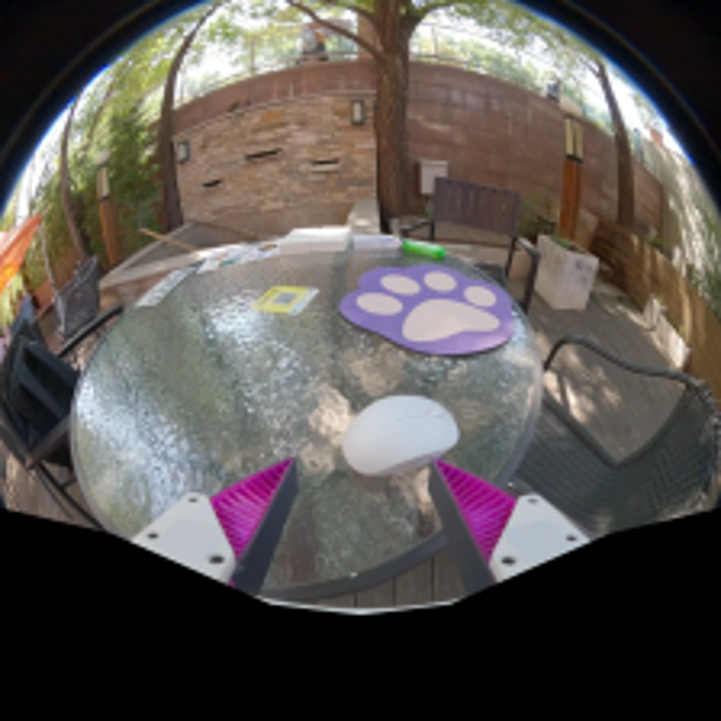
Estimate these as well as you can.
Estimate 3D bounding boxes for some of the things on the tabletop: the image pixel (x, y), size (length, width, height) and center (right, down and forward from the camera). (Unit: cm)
- white computer mouse: [391, 436], [9.4, 5.3, 3.4], [3.3, 6.2, 21.8] cm

